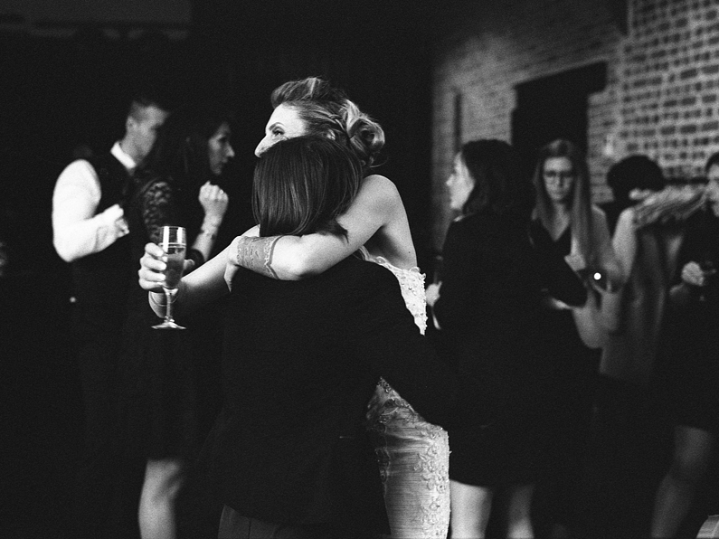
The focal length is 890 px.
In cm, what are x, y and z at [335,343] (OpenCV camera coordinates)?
(-4, 12, 145)

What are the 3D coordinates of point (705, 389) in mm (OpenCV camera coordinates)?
(1126, 390, 2900)

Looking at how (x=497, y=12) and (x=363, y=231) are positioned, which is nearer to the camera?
(x=363, y=231)

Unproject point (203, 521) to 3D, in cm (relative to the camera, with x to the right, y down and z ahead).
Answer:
(-65, 104, 364)

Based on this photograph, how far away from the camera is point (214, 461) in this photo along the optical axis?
1.55 m

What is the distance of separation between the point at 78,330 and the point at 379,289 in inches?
66.1

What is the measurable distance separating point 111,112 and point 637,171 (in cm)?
656

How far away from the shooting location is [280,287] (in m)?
1.52

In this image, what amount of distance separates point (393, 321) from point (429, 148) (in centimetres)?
949

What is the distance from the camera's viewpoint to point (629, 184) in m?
4.40

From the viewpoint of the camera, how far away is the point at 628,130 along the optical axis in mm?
6297

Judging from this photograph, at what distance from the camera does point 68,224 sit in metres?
2.82

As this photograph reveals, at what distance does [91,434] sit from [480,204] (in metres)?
1.43

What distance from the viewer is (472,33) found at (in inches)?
374

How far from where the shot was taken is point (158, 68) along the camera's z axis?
2938mm

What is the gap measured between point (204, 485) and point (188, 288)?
0.46m

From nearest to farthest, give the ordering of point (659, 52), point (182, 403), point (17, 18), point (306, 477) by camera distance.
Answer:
point (306, 477)
point (182, 403)
point (659, 52)
point (17, 18)

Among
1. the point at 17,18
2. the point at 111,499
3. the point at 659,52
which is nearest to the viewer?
the point at 111,499

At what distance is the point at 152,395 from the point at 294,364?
1151 millimetres

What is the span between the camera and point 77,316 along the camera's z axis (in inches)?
112

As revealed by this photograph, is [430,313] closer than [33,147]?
Yes

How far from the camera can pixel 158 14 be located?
8428 millimetres

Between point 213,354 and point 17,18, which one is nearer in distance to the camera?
point 213,354
